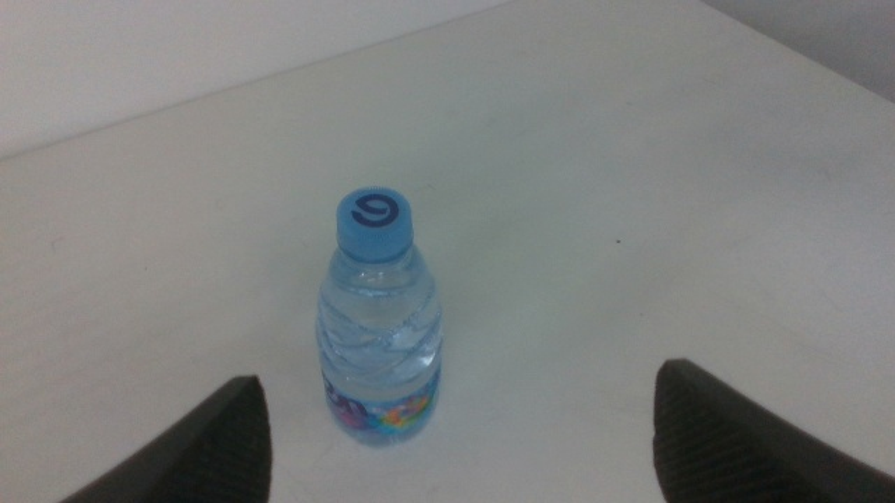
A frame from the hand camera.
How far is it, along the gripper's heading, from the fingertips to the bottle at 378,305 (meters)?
0.145 m
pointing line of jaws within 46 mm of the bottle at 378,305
No
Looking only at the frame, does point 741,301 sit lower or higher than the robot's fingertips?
Higher
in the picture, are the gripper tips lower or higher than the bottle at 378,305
Lower
